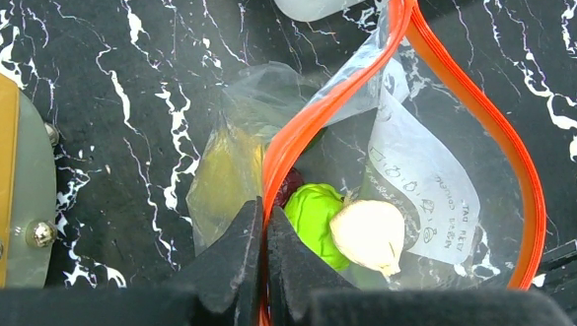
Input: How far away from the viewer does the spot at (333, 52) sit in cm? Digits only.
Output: 39.7
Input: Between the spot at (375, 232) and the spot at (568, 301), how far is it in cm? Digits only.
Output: 26.1
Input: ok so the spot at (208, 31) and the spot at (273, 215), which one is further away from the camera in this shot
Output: spot at (208, 31)
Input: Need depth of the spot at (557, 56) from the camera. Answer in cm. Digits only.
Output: 40.9
